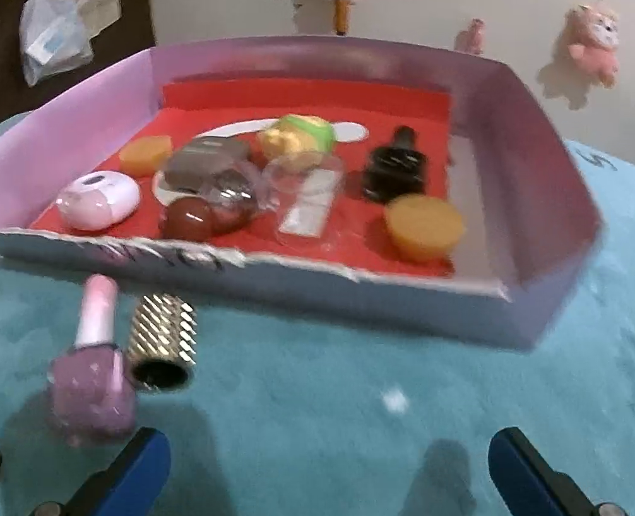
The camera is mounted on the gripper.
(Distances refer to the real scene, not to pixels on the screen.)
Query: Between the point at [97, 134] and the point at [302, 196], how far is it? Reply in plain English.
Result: roughly 7.7 inches
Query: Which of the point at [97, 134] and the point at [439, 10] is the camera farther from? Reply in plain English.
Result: The point at [439, 10], it's more distant.
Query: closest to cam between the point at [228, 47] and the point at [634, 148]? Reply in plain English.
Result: The nearer one is the point at [228, 47].
